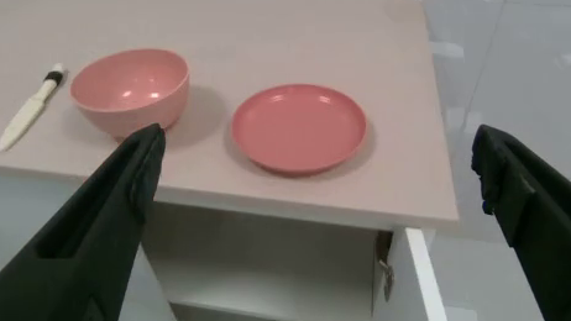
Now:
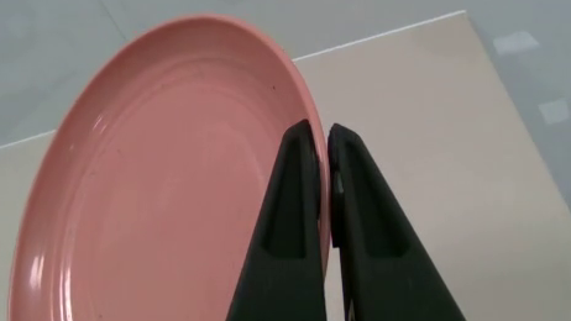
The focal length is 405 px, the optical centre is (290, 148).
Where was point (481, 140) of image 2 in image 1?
[405, 88]
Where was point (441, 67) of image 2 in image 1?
[393, 34]
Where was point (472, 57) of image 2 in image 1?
[416, 34]
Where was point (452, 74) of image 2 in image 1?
[399, 41]
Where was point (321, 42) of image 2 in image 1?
out of view
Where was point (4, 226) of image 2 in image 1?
out of view
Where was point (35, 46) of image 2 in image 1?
out of view
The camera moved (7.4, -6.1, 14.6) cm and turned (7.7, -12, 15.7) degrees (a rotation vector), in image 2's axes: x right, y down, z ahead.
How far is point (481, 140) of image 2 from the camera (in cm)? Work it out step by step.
In image 1: (405, 88)
Lens distortion: small
Corrected for the turn = (405, 88) rotated by (-7.7, 12, -15.7) degrees = (485, 97)
Parallax in y = 97 - 140 = -43 px
Pixels from centre = 97 - 148 = -51 px
Depth = (focal length * move down - pixels from centre * move ahead) / parallax = (405 * (-6.1) - (-51) * 14.6) / (-43) = (-2470.5 - (-744.6)) / (-43) = -1725.9 / (-43) = 40.1 cm
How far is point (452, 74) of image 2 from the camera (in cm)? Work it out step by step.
In image 1: (399, 41)
Lens distortion: small
Corrected for the turn = (399, 41) rotated by (-7.7, 12, -15.7) degrees = (462, 53)
Parallax in y = 53 - 74 = -21 px
Pixels from centre = 53 - 148 = -95 px
Depth = (focal length * move down - pixels from centre * move ahead) / parallax = (405 * (-6.1) - (-95) * 14.6) / (-21) = (-2470.5 - (-1387)) / (-21) = -1083.5 / (-21) = 51.6 cm
